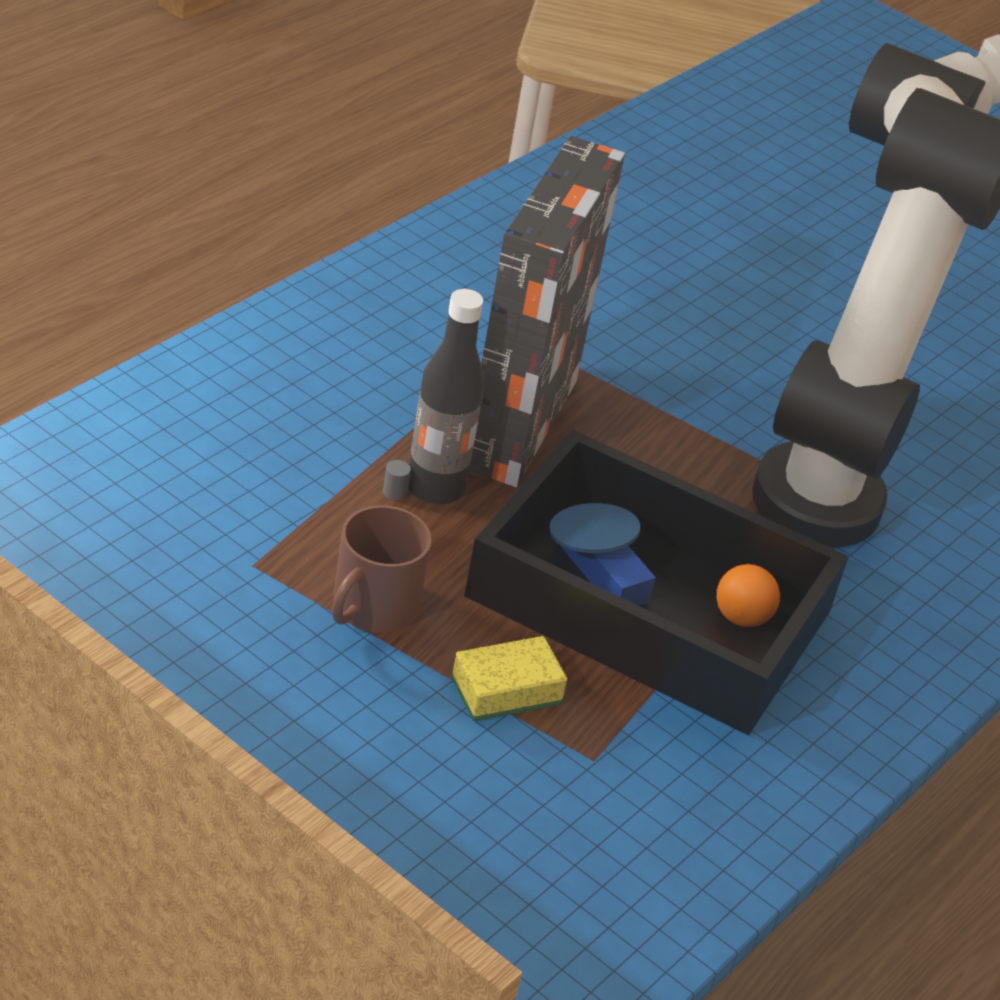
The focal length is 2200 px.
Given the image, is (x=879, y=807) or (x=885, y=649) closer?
(x=879, y=807)

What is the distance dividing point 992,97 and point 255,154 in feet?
5.58

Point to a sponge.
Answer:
(509,678)

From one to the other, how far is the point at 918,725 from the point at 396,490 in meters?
0.55

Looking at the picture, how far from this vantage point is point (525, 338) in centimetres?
210.1

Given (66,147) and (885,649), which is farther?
(66,147)

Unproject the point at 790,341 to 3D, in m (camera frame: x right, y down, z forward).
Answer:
(0.326, -0.178, 2.474)

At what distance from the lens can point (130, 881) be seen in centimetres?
162.4

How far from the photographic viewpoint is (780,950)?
2.65m

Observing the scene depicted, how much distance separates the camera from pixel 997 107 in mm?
2941

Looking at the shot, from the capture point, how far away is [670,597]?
83.63 inches

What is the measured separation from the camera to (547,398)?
2.22 metres

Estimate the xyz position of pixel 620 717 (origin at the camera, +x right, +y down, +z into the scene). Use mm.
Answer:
(109, 197, 1999)

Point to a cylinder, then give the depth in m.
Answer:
(396,480), 2.159 m

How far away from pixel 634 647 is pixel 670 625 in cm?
4.5

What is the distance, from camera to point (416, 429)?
2.15 m

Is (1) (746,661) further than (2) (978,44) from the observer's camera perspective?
No

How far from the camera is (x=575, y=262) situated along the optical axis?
6.917 ft

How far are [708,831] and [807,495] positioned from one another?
43.7cm
